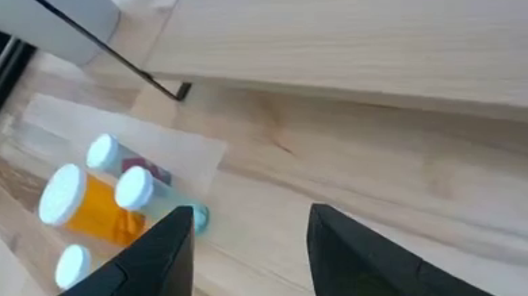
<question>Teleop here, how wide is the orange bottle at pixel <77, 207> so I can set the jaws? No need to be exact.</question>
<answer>about 4cm</answer>
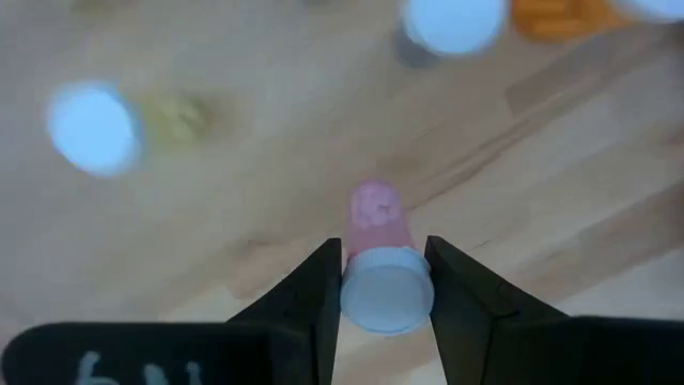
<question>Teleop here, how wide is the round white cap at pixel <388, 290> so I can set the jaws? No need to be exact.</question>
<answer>about 2cm</answer>
